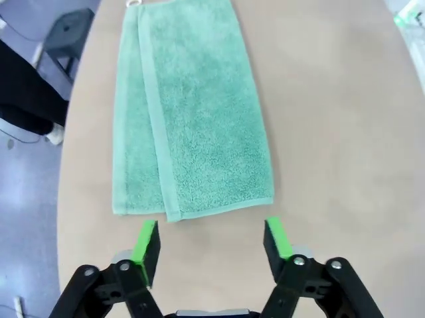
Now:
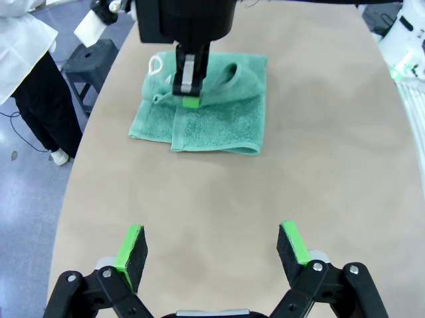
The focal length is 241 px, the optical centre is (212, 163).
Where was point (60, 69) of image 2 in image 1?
[41, 47]
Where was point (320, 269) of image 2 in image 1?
on the gripper
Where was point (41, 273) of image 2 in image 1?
[56, 257]
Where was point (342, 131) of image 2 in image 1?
[351, 91]
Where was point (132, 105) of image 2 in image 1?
[112, 85]
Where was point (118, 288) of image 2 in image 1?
on the gripper
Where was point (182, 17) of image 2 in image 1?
moved
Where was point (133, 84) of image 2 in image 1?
[110, 60]
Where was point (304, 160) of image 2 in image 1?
[312, 129]
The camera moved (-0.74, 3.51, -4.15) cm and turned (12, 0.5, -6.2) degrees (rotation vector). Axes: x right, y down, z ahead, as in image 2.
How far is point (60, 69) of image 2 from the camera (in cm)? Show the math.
Same point in image 1: (41, 47)
Lens distortion: too large to triangulate
Estimated depth ≈ 166.1 cm
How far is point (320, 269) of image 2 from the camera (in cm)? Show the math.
Same point in image 1: it moves with the camera, so can't triangulate
Estimated depth ≈ 8.9 cm
